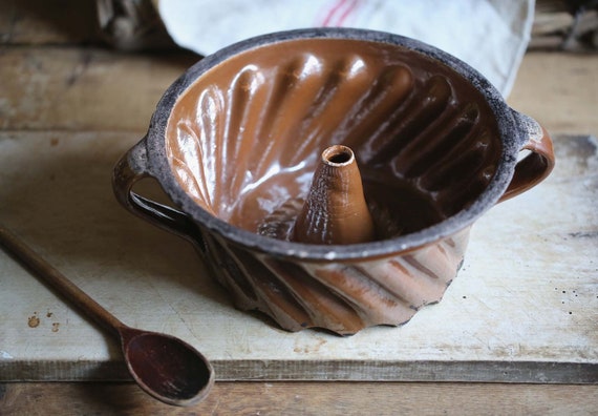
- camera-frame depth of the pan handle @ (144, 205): 744 millimeters
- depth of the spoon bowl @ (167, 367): 727 millimeters
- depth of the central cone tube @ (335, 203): 746 millimeters
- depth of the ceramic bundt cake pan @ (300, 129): 840 millimeters
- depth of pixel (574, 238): 816 millimeters
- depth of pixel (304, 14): 1005 millimeters
